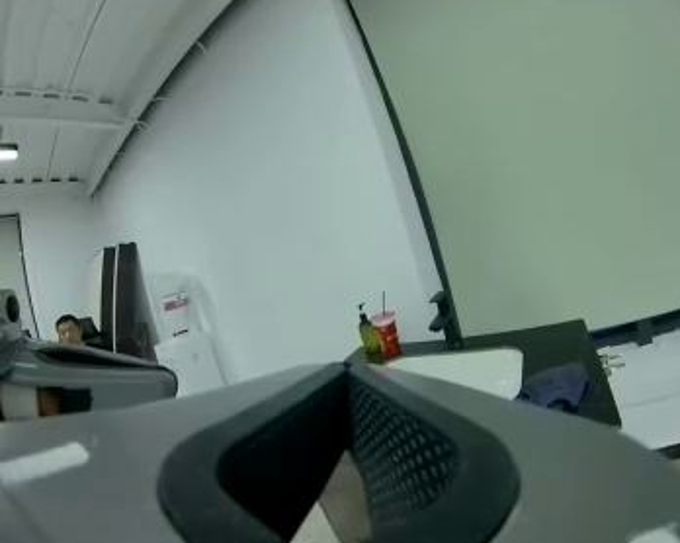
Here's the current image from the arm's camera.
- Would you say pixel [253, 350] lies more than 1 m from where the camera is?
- yep
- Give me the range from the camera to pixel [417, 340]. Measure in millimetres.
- 1137 mm
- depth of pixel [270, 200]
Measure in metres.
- 1.38 m
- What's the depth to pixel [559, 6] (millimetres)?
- 644 mm
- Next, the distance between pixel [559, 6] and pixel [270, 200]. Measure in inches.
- 59 in
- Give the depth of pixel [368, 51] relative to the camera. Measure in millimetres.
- 1109 mm
